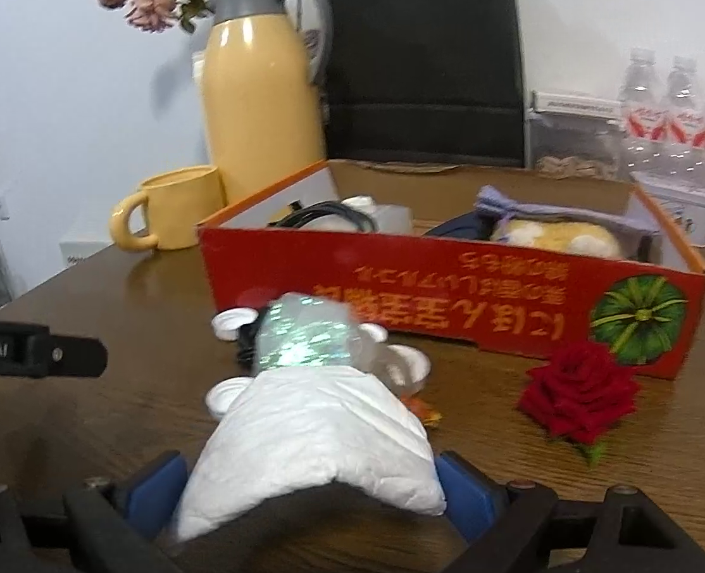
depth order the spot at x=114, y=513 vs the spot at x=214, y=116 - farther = spot at x=214, y=116
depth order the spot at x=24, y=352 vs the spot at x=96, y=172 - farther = spot at x=96, y=172
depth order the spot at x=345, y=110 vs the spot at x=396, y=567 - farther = spot at x=345, y=110
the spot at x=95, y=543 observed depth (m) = 0.059
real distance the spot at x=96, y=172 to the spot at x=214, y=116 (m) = 0.692
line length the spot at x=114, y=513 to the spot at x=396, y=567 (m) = 0.117
